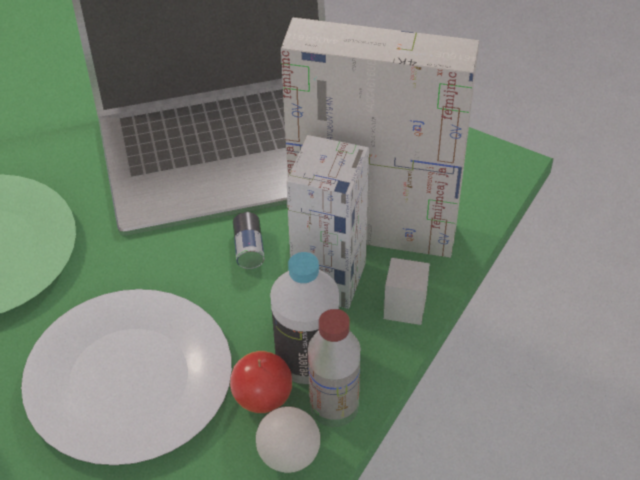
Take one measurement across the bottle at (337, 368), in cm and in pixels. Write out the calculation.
True size ≈ 4.9 cm
Endpoints: (309, 368), (359, 368)
Size in the image = 359 − 309 = 50 px
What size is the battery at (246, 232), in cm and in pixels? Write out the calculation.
True size ≈ 6.7 cm
Endpoints: (244, 213), (251, 268)
Size in the image = √((251 − 244)² + (268 − 213)²) = 55 px
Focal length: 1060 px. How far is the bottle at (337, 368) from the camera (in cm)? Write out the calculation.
Depth = focal length × true size ÷ size in the image = 1060 × 4.9 ÷ 50 = 103.9 cm
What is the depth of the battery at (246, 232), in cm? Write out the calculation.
Depth = focal length × true size ÷ size in the image = 1060 × 6.7 ÷ 55 = 129.1 cm
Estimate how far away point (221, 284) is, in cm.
123.6
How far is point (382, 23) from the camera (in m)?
2.907
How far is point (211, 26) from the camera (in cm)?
137.3
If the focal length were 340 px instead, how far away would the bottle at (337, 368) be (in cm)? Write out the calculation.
Depth = focal length × true size ÷ size in the image = 340 × 4.9 ÷ 50 = 33.3 cm
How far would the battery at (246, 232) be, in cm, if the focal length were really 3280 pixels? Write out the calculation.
Depth = focal length × true size ÷ size in the image = 3280 × 6.7 ÷ 55 = 399.6 cm
